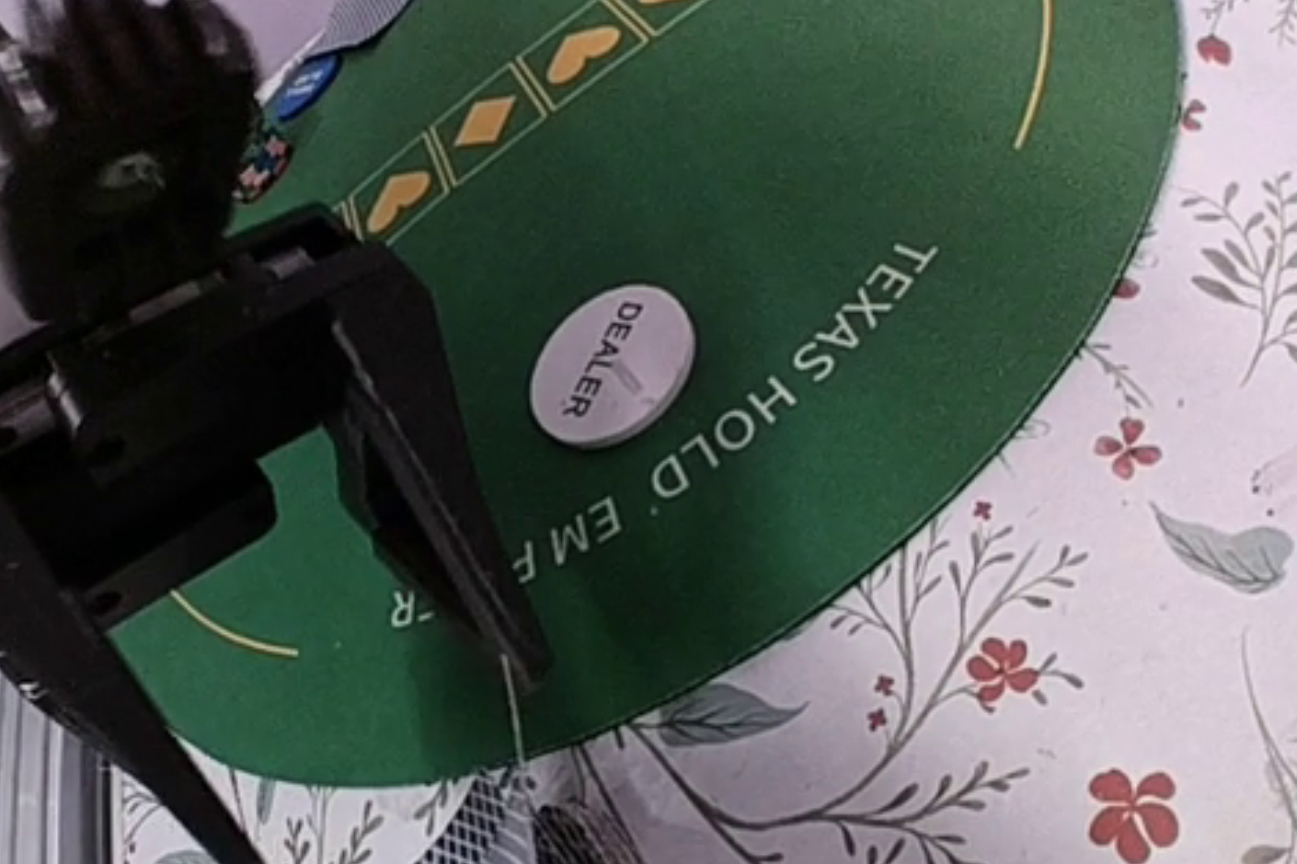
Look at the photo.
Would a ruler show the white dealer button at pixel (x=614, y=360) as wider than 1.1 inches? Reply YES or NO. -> YES.
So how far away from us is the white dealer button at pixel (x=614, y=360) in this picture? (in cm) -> 23.4 centimetres.
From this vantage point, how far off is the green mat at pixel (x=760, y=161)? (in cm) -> 23.6 centimetres.
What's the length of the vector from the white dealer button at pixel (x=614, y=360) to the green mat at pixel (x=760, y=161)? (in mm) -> 71 millimetres.
